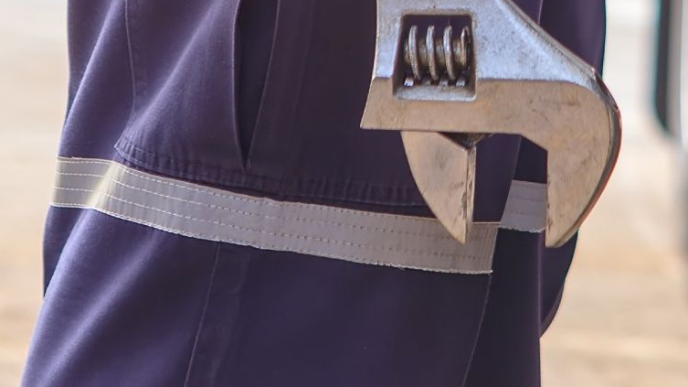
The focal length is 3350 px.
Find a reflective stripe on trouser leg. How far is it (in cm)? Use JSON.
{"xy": [291, 217], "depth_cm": 126.4}
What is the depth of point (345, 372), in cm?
126.6
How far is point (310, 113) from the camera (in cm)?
126.9
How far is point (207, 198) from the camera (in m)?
1.258
